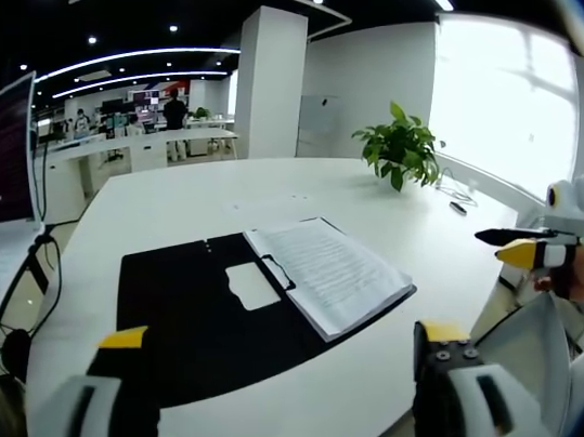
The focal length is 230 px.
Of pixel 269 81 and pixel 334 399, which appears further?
pixel 269 81

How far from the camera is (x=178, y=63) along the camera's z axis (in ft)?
15.269

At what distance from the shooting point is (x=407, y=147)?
0.809 meters

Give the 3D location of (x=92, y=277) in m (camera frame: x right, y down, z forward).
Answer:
(-0.371, 0.108, 0.293)

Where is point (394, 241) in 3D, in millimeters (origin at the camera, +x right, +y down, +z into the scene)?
(259, 57, 530)

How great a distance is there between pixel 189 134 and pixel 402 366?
2.805 m

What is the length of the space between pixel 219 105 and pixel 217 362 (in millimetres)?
7211

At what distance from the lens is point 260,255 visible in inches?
16.29

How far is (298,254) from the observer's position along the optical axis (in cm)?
42.5

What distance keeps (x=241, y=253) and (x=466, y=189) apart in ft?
5.542

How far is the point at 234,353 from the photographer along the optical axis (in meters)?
0.239

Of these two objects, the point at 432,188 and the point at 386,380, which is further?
the point at 432,188

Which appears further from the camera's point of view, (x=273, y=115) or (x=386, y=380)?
(x=273, y=115)

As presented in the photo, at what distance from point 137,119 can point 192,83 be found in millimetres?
2655

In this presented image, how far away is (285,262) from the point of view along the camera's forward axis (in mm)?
402

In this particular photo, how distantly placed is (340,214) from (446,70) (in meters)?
2.471

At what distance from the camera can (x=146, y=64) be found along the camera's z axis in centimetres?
414.2

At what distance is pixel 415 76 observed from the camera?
201.3 centimetres

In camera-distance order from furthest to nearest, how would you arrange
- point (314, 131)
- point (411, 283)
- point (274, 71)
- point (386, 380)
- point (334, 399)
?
point (314, 131)
point (274, 71)
point (411, 283)
point (386, 380)
point (334, 399)

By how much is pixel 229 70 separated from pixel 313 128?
4.263m

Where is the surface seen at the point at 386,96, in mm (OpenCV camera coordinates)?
(1207, -1550, 2425)

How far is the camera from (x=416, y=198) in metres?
0.893

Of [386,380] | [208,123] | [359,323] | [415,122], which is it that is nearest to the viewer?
[386,380]
